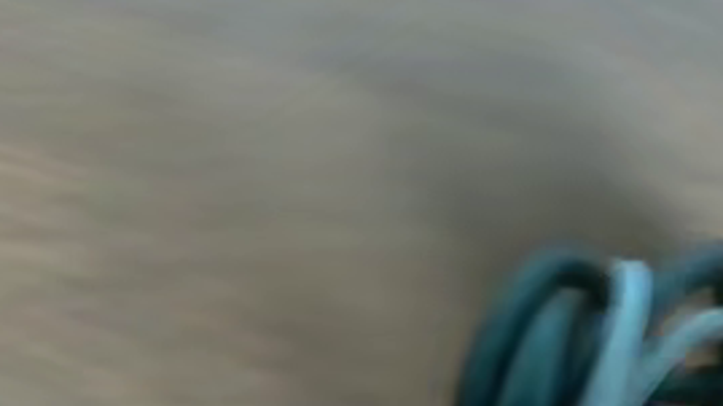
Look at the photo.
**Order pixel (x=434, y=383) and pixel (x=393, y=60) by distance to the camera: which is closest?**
Going with pixel (x=434, y=383).

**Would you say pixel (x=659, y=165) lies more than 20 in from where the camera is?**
No

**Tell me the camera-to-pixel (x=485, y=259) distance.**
Depth: 10.6 in.

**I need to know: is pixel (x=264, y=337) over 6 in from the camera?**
Yes

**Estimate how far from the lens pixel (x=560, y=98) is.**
It's roughly 12.0 in from the lens.

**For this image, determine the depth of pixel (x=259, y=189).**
Roughly 11.2 in.

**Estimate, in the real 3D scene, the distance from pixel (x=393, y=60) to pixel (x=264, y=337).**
Roughly 4.5 in.

